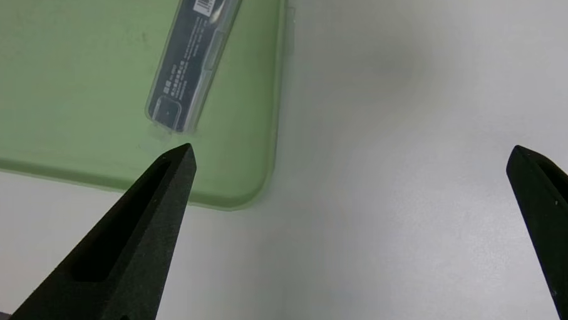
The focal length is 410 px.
The camera depth at the spot at [204, 197] is 12 in.
The photo places the spot at [369, 71] at a depth of 10 in.
The estimated depth of the spot at [307, 13] from the camera is 11 in.
Of the pair the spot at [24, 95] and the spot at [312, 27], the one farther out is the spot at [24, 95].
The spot at [516, 32] has a depth from the camera of 9 in.
The spot at [184, 231] has a depth from the camera of 13 in.
The direct distance between the spot at [307, 13] and the spot at [184, 231] works out to 7 in.
